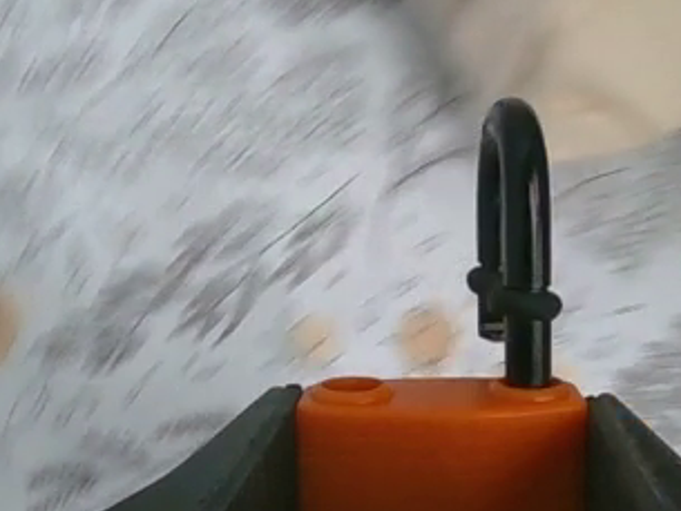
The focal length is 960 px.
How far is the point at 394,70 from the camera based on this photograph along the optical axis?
0.333 metres

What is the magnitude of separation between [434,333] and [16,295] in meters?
0.132

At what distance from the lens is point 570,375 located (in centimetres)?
30.9

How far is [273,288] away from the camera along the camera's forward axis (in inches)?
12.42

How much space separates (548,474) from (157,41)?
24.5 centimetres

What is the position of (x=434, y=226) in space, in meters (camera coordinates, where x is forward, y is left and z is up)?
(0.320, -0.032, 0.010)

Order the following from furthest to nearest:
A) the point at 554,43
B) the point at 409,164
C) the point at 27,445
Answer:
the point at 409,164
the point at 27,445
the point at 554,43

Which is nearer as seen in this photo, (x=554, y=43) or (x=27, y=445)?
(x=554, y=43)

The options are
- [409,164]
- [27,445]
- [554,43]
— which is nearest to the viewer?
[554,43]

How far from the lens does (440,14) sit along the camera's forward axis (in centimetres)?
30.2

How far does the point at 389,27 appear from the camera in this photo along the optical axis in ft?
1.103

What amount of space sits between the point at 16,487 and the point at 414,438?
20.7 cm

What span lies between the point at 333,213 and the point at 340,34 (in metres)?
0.064

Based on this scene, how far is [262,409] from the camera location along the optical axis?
0.134m

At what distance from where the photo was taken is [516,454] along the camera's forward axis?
0.129 meters

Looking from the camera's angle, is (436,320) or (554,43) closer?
(554,43)

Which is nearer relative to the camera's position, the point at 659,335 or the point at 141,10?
the point at 659,335

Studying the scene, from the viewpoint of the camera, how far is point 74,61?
333 mm

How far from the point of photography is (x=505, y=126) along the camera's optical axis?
0.146 meters

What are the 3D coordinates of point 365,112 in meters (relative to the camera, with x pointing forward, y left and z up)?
(0.329, -0.010, 0.048)

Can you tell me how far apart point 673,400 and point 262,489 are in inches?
8.96

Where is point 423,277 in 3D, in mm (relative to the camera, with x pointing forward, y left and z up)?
(316, -28, -7)

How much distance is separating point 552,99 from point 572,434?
0.163 metres
